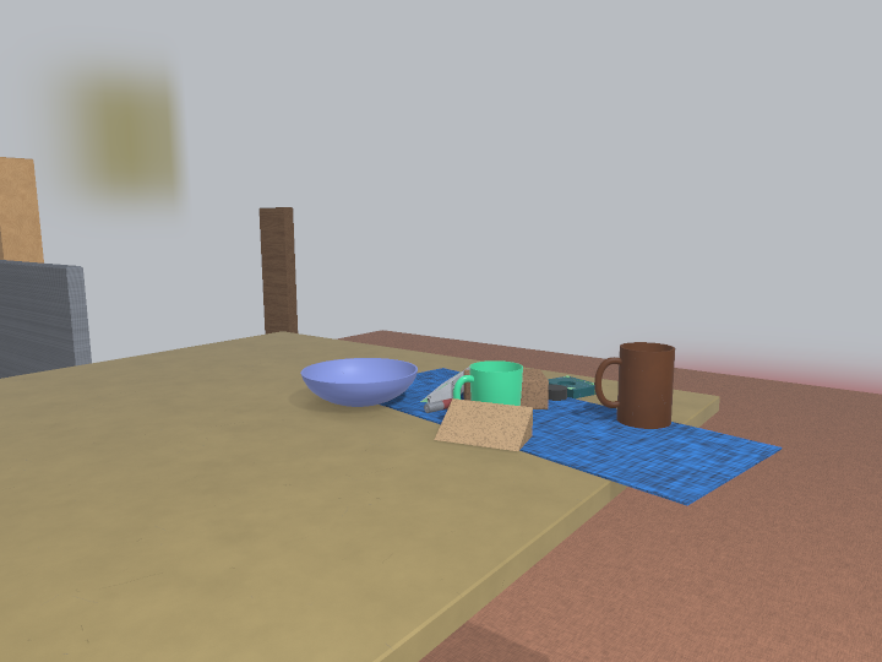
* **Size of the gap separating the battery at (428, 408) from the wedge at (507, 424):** 66 mm
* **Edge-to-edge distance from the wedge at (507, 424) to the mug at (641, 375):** 113 mm
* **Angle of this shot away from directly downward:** 81 deg
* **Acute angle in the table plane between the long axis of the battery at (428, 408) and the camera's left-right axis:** 39 deg
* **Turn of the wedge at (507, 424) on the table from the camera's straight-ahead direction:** 67 deg
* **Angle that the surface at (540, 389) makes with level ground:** 90 deg
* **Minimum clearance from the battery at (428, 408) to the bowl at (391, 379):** 46 mm
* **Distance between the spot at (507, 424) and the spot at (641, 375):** 201 mm
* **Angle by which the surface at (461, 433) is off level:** 31 deg
